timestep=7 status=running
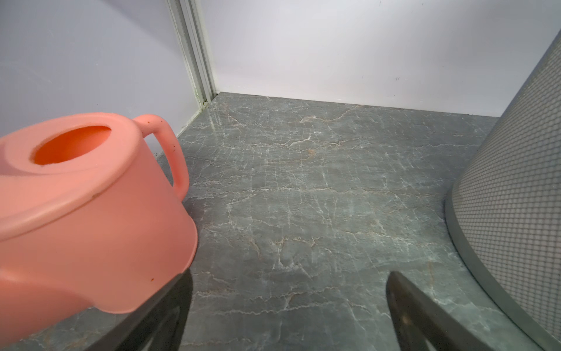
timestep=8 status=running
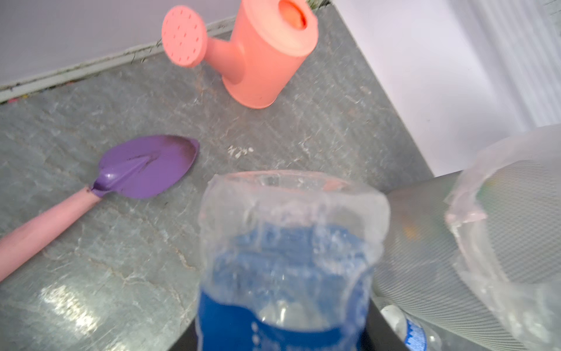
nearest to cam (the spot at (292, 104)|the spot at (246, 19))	the spot at (246, 19)
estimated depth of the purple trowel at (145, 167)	211 millimeters
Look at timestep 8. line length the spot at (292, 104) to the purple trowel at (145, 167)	248 millimeters
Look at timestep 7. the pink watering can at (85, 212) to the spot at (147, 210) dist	34 millimeters
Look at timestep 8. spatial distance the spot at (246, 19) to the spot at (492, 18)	457 millimeters
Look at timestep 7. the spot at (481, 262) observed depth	170 millimeters
